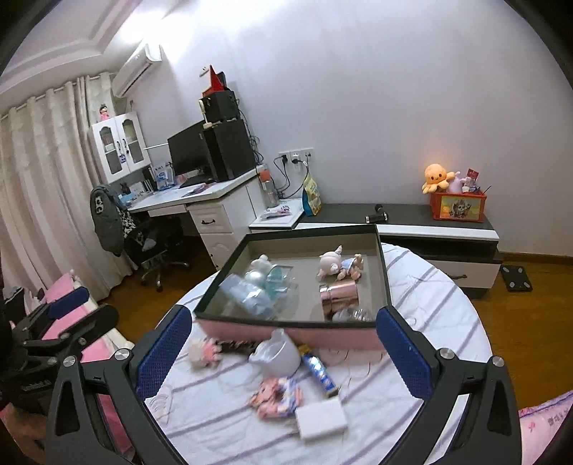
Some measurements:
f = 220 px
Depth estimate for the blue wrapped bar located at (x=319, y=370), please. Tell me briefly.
Somewhere near 230 millimeters.
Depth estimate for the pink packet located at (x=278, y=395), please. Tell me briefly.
Somewhere near 212 millimeters.
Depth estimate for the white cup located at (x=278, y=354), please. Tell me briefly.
Somewhere near 235 millimeters.
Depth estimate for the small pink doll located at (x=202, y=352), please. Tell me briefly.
Somewhere near 276 millimeters.
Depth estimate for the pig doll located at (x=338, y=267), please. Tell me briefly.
Somewhere near 367 millimeters.
